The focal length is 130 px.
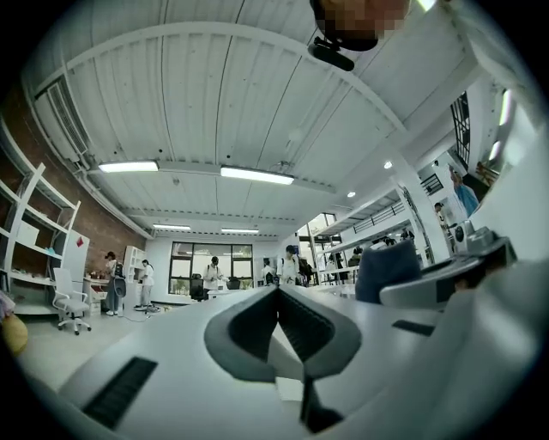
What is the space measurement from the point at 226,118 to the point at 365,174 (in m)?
2.72

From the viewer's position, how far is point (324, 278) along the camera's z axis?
5.72 m

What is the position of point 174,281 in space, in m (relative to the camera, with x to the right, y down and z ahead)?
(-3.816, 2.319, 3.897)

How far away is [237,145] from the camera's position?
179.9cm

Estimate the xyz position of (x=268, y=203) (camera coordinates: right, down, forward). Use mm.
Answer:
(-196, -456, 3429)

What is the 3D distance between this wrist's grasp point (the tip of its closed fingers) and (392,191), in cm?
202.1

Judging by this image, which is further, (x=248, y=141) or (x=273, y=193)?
(x=273, y=193)

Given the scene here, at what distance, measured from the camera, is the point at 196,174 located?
2201 millimetres

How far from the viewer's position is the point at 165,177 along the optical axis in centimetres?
207.6

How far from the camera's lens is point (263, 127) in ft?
5.19

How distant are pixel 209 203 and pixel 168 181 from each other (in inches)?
44.49

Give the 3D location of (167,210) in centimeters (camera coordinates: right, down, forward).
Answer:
(-311.5, -29.4, 310.6)

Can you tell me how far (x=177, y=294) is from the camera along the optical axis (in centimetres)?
381.4

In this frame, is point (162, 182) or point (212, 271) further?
point (212, 271)

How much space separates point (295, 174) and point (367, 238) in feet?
5.78

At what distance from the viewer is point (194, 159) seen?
186.9 cm

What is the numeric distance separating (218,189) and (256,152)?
1272 mm

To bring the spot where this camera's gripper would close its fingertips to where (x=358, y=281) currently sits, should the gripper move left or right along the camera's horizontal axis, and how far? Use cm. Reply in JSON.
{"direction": "right", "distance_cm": 9.3}

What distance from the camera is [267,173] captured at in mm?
1920

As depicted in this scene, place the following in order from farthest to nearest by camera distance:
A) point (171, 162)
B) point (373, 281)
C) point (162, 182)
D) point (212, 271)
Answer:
point (212, 271)
point (162, 182)
point (171, 162)
point (373, 281)

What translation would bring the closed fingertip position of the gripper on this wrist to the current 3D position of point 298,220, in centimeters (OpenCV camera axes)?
(82.0, -4.7, 455.6)

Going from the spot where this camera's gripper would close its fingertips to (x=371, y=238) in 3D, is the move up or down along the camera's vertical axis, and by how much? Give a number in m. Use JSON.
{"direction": "down", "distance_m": 0.254}

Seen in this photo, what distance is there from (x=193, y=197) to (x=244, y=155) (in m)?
1.77

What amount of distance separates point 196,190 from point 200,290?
333.6 cm

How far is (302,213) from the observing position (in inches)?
165.79

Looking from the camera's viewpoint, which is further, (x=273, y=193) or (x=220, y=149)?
(x=273, y=193)

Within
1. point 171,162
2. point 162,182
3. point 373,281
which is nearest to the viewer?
point 373,281
